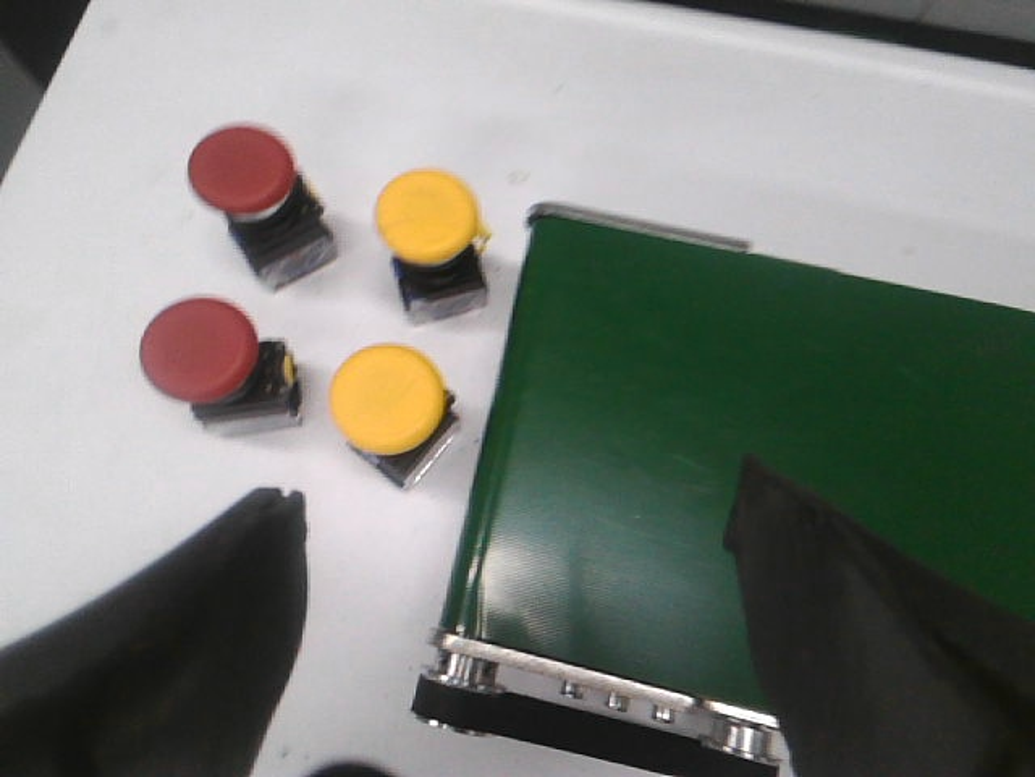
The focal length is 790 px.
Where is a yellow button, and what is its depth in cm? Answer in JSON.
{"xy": [385, 389], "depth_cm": 26.5}
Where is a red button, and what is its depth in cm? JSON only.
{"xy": [199, 347], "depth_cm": 26.9}
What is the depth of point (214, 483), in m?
0.328
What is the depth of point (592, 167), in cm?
37.8
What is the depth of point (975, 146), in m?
0.386
